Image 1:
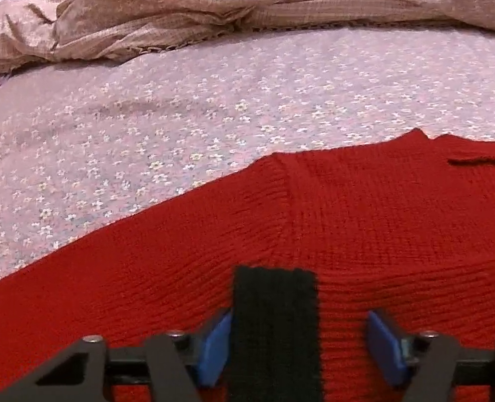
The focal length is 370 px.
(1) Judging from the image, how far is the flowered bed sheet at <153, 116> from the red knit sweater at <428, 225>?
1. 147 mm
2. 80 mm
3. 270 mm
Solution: 3.
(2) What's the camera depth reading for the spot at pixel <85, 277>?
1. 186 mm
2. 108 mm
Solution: 1.
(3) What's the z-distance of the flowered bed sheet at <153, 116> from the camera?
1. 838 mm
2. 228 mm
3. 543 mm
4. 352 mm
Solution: 4.
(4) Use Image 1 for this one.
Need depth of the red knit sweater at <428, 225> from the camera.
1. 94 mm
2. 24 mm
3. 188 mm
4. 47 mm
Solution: 3.
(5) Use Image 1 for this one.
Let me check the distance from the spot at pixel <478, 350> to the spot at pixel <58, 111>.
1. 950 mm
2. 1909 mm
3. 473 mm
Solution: 3.
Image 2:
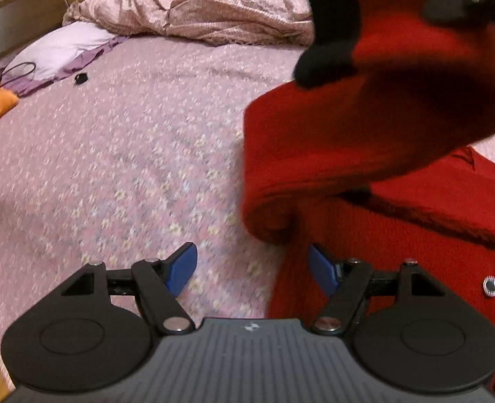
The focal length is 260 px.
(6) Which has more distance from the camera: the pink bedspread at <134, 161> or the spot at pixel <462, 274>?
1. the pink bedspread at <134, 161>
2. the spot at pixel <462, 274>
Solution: 1.
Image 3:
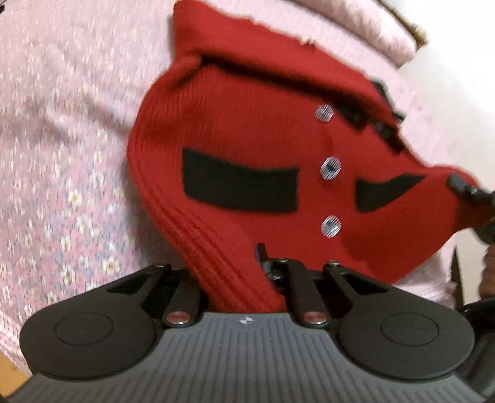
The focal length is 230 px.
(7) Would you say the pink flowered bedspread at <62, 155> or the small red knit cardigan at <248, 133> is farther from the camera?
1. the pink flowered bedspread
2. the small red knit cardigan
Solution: 2.
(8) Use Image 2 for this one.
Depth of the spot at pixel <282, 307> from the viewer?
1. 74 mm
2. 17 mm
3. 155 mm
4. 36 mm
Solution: 3.
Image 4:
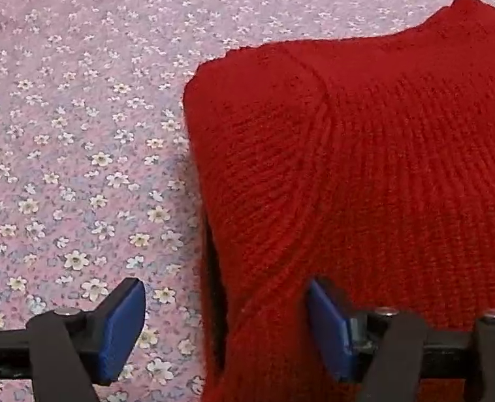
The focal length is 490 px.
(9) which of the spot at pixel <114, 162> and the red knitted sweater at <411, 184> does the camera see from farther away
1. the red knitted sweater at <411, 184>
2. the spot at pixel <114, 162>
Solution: 2.
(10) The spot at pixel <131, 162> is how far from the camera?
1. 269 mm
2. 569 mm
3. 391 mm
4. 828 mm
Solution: 1.
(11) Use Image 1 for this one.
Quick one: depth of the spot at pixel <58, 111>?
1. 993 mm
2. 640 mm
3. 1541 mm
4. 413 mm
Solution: 4.
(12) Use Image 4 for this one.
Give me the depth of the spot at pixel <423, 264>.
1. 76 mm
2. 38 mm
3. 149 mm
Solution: 3.
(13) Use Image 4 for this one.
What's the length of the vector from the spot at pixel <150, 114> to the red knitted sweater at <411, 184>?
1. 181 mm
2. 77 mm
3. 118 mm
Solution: 1.
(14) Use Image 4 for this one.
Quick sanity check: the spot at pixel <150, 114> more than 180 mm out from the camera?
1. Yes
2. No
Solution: 1.
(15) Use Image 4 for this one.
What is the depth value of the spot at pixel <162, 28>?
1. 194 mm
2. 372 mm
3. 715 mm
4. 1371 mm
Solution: 2.
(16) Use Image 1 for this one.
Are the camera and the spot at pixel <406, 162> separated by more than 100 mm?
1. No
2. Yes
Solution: 2.
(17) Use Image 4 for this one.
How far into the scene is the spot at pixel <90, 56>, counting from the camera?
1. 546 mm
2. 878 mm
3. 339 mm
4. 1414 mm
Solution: 3.
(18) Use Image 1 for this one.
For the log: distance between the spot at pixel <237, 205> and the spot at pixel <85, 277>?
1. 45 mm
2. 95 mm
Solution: 2.
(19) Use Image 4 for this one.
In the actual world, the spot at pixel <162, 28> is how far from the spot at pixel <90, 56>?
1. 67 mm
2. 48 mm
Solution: 1.
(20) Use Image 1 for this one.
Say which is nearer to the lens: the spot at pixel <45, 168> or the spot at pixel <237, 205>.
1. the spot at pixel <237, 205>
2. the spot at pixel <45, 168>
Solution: 1.
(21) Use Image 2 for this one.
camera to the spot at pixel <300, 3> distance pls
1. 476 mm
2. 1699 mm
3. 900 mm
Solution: 1.
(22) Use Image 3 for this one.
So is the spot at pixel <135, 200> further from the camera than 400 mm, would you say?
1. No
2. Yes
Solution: 1.
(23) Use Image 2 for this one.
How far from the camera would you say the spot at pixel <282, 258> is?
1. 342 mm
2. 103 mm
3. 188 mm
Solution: 3.
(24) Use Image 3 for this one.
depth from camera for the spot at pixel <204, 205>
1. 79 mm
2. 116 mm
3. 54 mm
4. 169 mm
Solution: 4.
